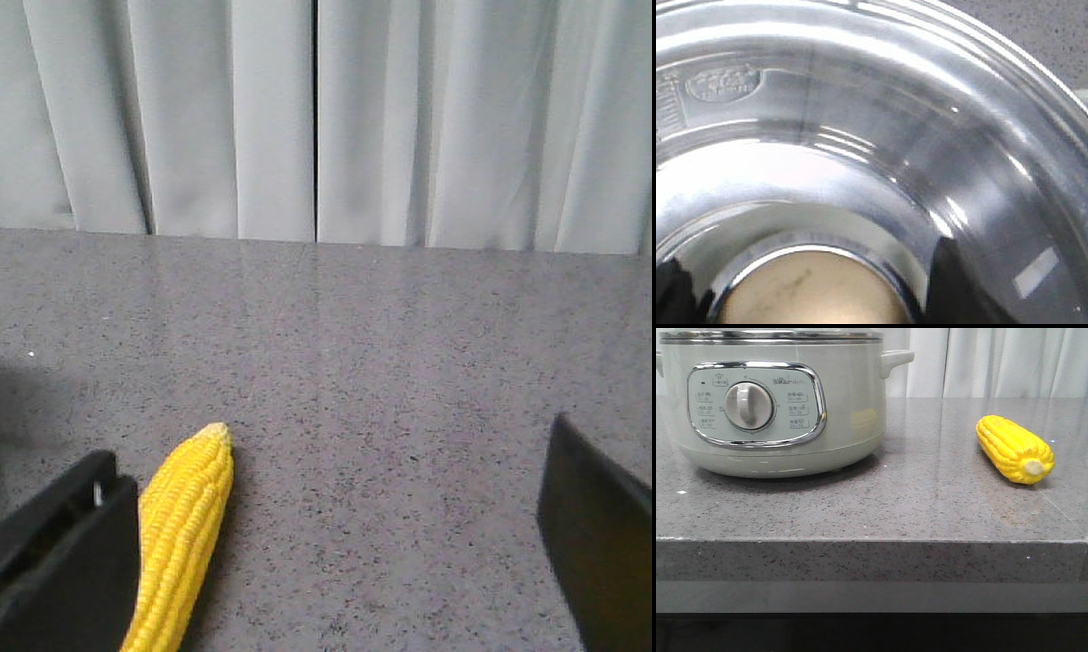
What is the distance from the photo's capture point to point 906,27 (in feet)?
0.674

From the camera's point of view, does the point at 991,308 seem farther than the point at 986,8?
No

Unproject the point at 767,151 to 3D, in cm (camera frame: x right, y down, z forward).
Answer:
(-4.3, -0.4, 25.1)

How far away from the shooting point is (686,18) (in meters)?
0.194

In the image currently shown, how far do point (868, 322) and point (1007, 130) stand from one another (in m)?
0.116

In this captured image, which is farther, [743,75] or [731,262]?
[743,75]

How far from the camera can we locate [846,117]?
23.2 cm

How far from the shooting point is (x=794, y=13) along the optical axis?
0.202 meters

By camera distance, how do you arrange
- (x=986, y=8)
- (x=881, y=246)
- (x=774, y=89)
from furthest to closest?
(x=986, y=8) > (x=774, y=89) > (x=881, y=246)

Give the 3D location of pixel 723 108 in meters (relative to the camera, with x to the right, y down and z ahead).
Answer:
(-0.055, -0.020, 0.226)

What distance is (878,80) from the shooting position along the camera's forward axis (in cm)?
21.5

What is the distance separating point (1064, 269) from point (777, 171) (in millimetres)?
117

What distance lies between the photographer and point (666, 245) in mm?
250

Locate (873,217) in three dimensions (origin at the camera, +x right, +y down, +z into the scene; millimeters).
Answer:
(1, 23, 257)

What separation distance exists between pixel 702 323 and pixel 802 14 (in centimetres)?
12.2

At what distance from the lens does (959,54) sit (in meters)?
0.207

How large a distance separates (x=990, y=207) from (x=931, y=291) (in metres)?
0.108

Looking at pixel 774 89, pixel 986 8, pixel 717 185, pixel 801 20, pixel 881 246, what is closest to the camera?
pixel 881 246

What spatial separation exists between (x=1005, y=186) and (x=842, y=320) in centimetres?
12.1

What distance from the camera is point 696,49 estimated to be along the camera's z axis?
7.87 inches

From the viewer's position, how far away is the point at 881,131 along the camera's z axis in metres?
0.232

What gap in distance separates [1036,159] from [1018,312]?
2.19 inches

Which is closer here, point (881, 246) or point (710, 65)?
point (881, 246)
